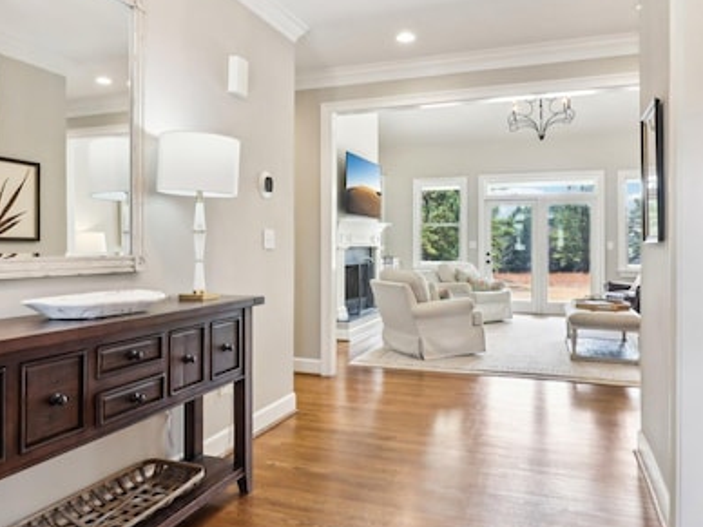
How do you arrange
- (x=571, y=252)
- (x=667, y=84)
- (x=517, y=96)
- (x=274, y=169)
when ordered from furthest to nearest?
(x=571, y=252) > (x=517, y=96) > (x=274, y=169) > (x=667, y=84)

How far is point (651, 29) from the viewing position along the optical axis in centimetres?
268

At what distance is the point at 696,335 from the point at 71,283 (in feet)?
7.51

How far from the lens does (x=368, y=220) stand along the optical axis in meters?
7.87

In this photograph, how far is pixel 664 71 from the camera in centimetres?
229

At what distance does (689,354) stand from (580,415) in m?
1.89

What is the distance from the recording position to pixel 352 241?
739cm

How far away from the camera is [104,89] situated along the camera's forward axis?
2.26 m

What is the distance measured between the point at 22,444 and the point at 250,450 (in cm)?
121

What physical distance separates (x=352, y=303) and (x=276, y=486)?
475 cm

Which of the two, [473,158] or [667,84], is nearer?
[667,84]

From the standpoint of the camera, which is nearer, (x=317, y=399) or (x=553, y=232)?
(x=317, y=399)

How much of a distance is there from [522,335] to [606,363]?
162 centimetres

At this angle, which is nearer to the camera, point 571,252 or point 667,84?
point 667,84

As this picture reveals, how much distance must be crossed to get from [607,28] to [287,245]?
2695 millimetres

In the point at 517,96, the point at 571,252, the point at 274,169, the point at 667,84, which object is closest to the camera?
the point at 667,84

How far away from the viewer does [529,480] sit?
272 cm

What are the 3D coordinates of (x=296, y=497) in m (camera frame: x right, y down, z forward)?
(-0.25, 1.06, 2.52)

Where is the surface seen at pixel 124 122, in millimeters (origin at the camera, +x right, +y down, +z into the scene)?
(-958, -593, 2354)

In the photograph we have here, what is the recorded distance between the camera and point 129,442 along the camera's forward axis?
2418 mm

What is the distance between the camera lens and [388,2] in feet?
11.5

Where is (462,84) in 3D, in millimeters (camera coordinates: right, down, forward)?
(895, -1441, 4579)

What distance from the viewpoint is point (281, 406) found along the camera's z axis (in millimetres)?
3658
